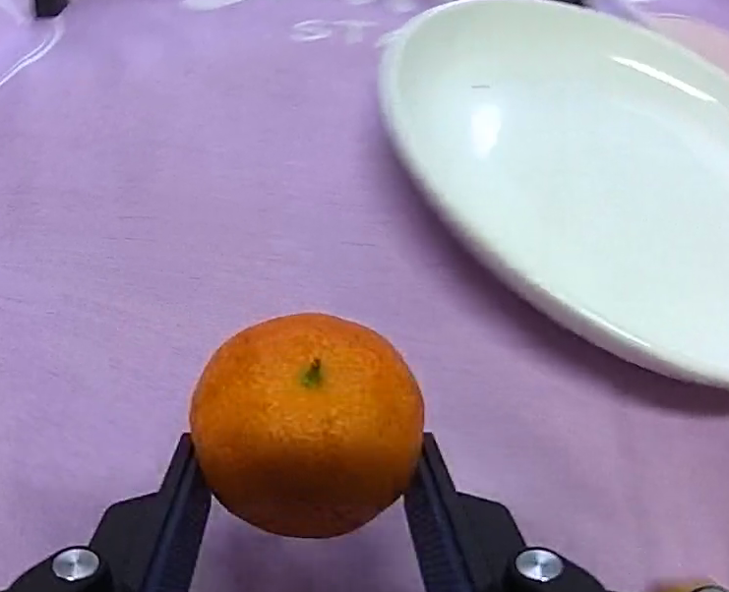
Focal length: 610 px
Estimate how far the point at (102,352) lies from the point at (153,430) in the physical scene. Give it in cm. 3.3
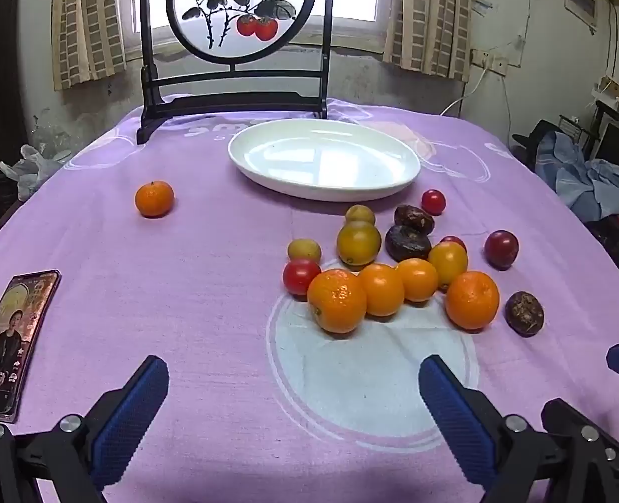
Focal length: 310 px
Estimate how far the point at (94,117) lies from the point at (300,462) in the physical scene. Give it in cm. 147.3
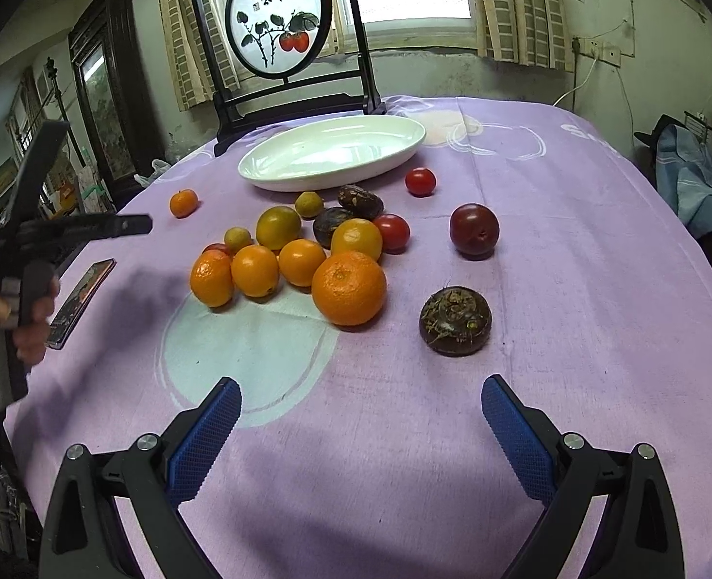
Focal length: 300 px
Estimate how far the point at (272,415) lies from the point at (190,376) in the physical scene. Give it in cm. 7.4
